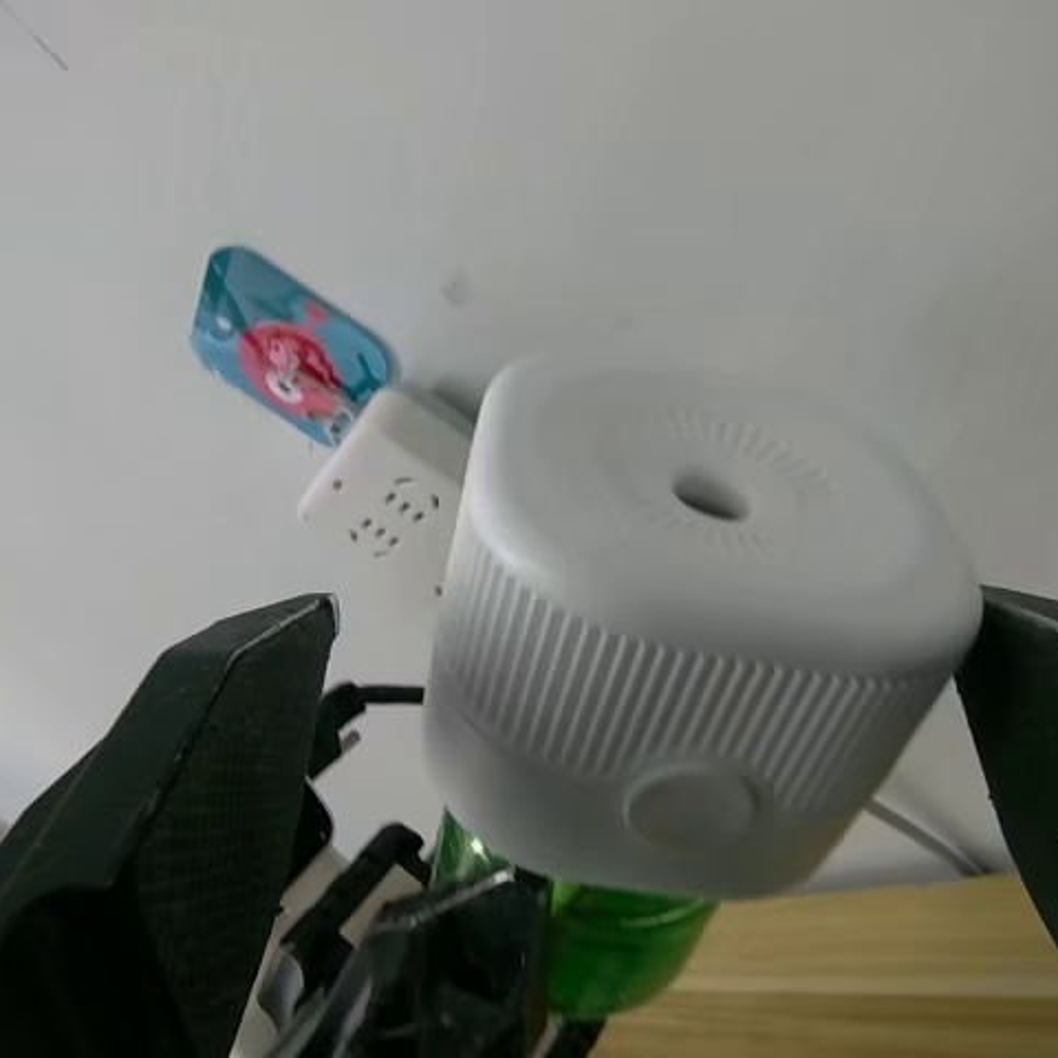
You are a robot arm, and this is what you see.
Q: Find the depth of the mosquito repellent heater at pixel (710, 607).
A: 3.0 inches
B: 1.7 inches
A: A
Q: open gripper how much for the mosquito repellent heater at pixel (710, 607)?
A: 0.5 inches
B: 1.0 inches
C: 2.0 inches
A: C
